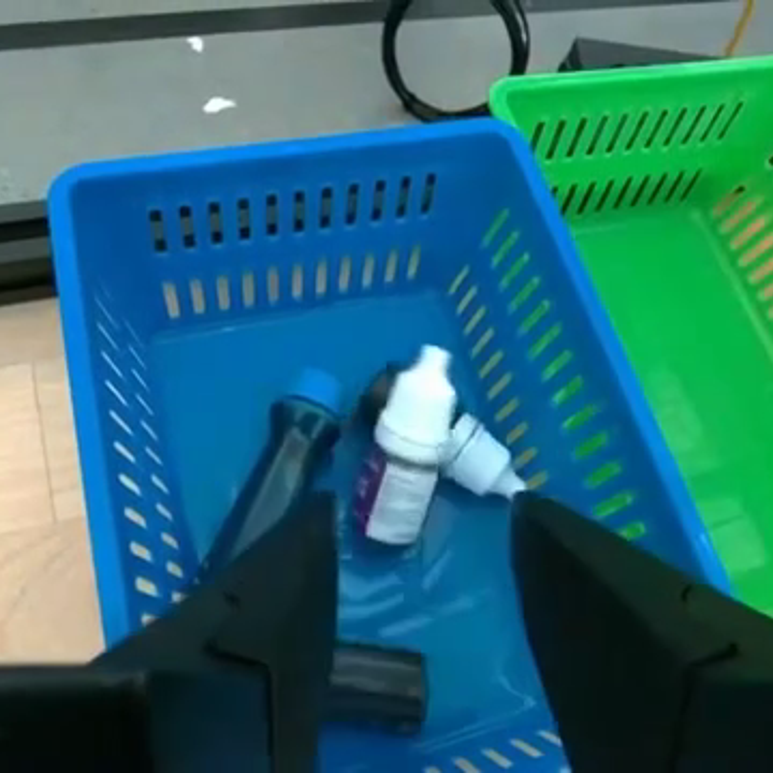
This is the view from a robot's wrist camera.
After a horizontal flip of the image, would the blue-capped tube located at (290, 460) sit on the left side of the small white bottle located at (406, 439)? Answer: No.
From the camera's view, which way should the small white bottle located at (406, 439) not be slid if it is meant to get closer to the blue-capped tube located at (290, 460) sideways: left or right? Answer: Right.
